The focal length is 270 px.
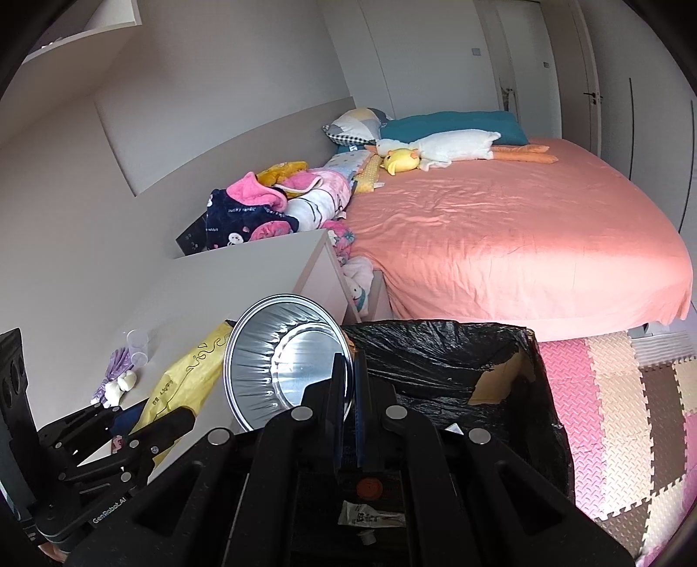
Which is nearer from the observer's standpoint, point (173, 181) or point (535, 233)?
point (173, 181)

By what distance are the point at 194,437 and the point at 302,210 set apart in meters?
0.711

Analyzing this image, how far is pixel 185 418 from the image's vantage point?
0.133 m

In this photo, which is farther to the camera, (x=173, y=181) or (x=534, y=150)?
(x=534, y=150)

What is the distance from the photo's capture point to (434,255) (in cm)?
80.4

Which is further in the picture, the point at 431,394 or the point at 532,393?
the point at 431,394

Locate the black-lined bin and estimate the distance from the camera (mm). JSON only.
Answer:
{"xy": [458, 362], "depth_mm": 371}

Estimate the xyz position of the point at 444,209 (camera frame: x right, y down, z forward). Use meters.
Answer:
(0.367, -0.330, 0.961)

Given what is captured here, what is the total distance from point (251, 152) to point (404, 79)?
220.0cm

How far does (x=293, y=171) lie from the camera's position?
93.4 cm

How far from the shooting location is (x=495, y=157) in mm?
1231

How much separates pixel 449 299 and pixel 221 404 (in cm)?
77.2

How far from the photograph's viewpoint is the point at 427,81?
203.0 centimetres

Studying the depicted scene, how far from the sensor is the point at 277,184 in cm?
83.3

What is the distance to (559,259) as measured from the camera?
2.150ft

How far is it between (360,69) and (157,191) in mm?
2606

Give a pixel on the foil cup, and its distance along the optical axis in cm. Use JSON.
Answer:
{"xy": [283, 362], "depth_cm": 15.8}

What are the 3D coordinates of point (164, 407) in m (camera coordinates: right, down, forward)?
(-0.126, 0.077, 0.137)

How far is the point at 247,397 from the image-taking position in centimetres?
14.2
